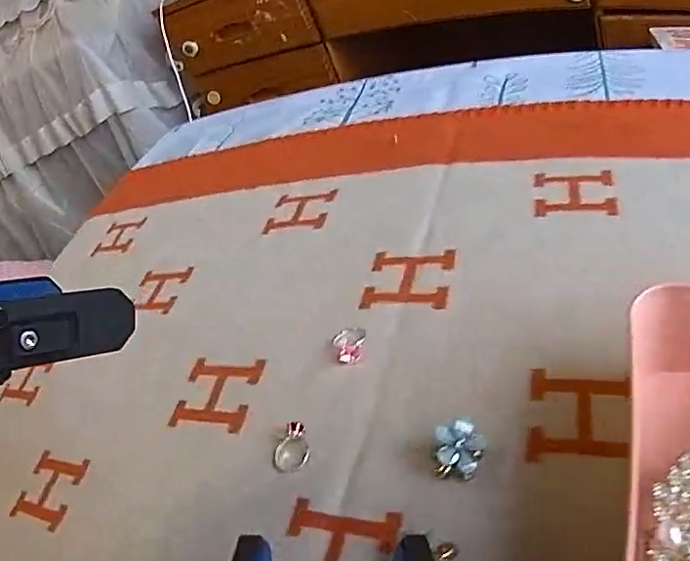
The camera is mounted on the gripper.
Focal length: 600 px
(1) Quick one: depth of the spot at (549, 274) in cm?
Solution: Depth: 27.4 centimetres.
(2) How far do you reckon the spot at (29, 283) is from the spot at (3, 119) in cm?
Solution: I'd say 147.3 centimetres.
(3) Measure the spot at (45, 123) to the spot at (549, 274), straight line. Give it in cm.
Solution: ~138.9 centimetres
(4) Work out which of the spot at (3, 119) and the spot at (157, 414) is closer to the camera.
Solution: Going with the spot at (157, 414).
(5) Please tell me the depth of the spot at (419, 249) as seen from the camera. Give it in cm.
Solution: Roughly 31.9 centimetres.
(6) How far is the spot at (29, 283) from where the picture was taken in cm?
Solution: The depth is 19.7 centimetres.
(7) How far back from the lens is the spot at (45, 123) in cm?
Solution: 131.5 centimetres from the camera.
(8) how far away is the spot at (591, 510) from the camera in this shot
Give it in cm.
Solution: The camera is 18.1 centimetres from the spot at (591, 510).
